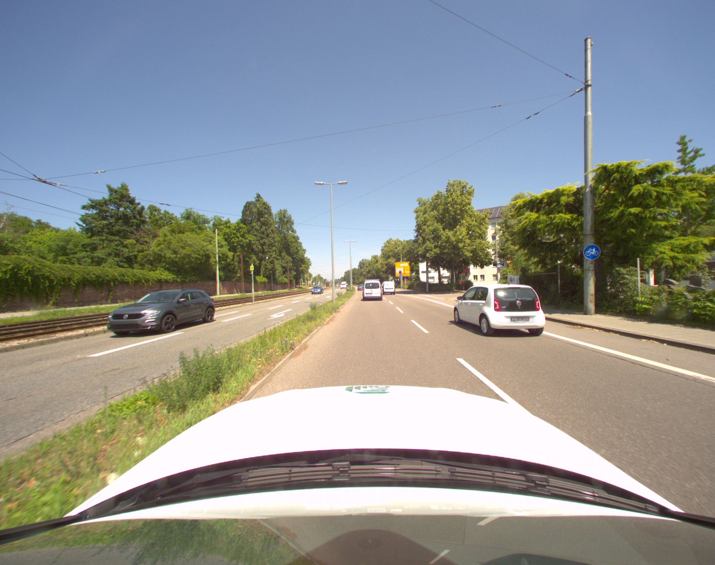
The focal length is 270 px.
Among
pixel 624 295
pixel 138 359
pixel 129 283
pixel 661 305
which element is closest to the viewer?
pixel 138 359

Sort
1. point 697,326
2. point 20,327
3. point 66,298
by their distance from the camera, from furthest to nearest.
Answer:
point 66,298
point 20,327
point 697,326

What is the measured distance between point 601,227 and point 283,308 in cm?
1730

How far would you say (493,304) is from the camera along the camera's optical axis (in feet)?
24.2

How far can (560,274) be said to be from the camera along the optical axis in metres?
13.3

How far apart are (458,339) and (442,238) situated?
30867mm

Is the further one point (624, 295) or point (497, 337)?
point (624, 295)

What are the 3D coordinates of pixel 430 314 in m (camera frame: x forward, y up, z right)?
(13.26, -1.52, 3.55)

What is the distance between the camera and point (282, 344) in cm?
618

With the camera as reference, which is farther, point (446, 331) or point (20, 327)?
point (20, 327)

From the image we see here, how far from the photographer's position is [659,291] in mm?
8727

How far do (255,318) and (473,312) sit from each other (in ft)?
31.6

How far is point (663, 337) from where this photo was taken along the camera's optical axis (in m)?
6.84

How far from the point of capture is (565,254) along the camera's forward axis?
13394mm

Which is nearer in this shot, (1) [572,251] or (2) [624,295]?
(2) [624,295]

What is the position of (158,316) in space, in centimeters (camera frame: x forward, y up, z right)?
(993, -119, -709)

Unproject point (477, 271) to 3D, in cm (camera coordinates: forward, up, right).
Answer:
(5807, 238, 2571)

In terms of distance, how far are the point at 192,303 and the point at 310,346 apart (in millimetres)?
7205

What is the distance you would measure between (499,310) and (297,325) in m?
6.04

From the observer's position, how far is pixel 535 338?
716 centimetres

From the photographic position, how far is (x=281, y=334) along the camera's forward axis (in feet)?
24.9

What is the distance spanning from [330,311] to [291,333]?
18.9ft

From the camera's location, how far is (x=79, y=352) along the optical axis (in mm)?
7171
